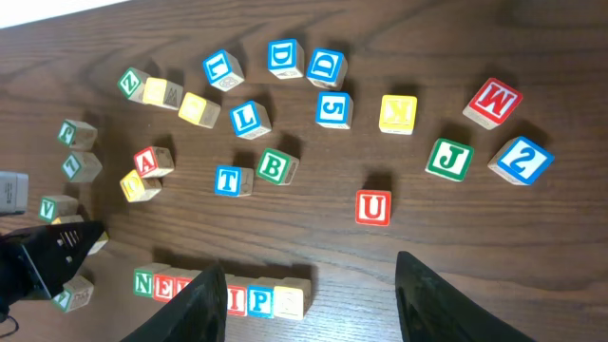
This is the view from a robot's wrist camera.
Of pixel (475, 240) and pixel (74, 102), the one with the larger depth is pixel (74, 102).
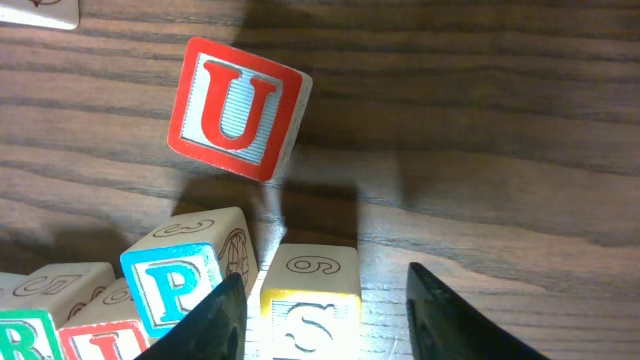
Of pixel (249, 135) and pixel (521, 111), the one with the larger depth is pixel (521, 111).
